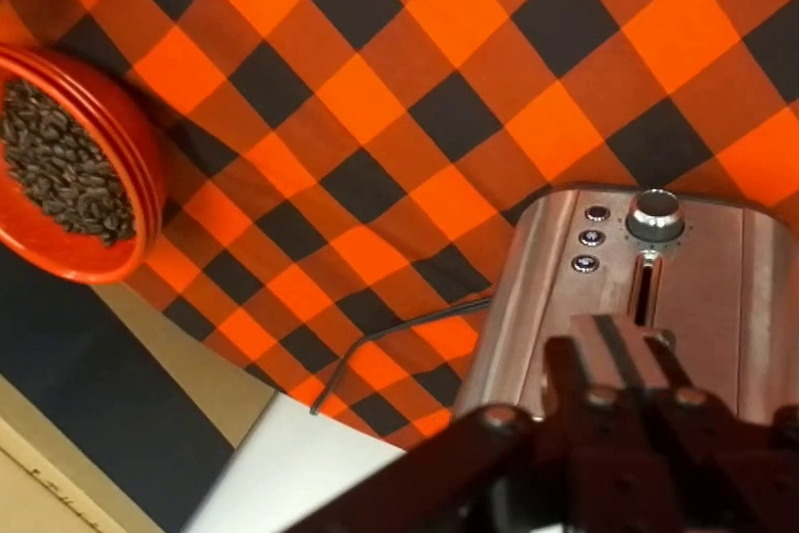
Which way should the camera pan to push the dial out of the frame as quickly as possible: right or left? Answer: left
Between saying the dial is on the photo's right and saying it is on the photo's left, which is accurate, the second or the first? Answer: the first
